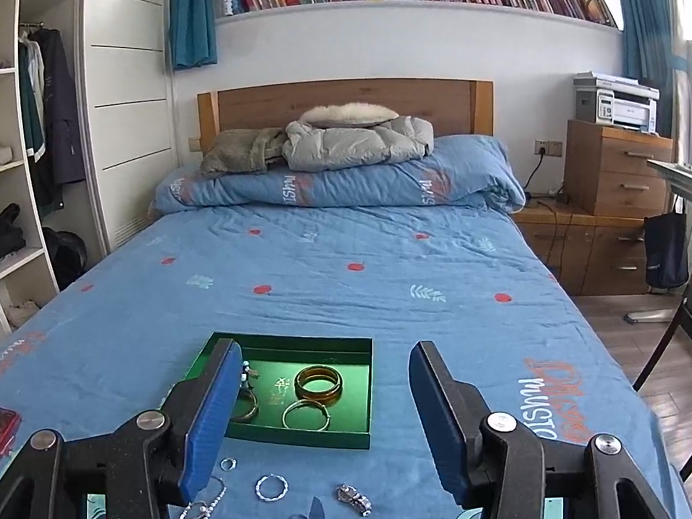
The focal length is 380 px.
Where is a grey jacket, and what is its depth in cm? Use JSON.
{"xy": [311, 149], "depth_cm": 146.5}
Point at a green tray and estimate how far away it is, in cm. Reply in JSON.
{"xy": [277, 360], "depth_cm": 64.4}
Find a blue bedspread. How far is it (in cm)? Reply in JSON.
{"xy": [452, 276], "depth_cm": 91.8}
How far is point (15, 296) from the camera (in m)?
1.405
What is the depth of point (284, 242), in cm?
118.0
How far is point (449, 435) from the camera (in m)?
0.076
